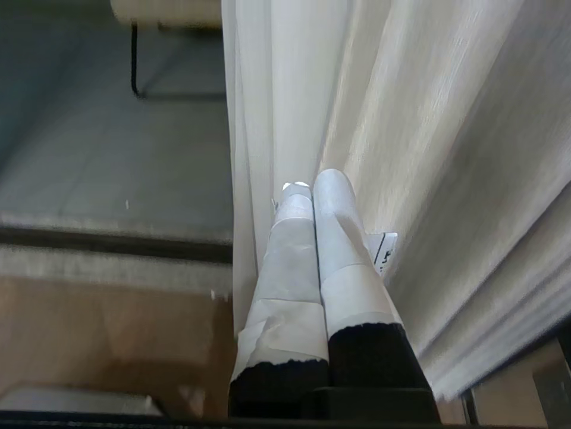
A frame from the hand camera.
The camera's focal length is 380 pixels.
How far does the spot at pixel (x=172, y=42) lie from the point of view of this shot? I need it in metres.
~1.81m
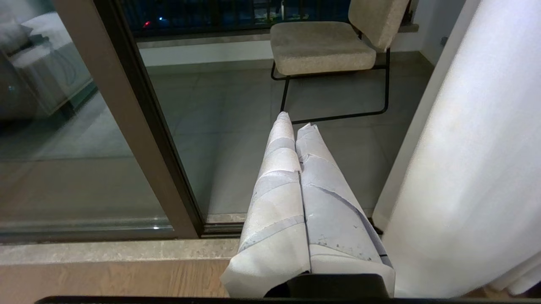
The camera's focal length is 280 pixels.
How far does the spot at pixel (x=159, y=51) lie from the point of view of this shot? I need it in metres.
~2.19m
